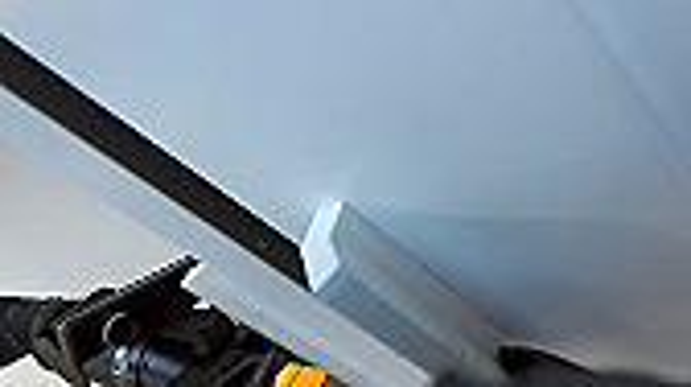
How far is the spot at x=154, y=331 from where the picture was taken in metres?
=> 0.239 meters.
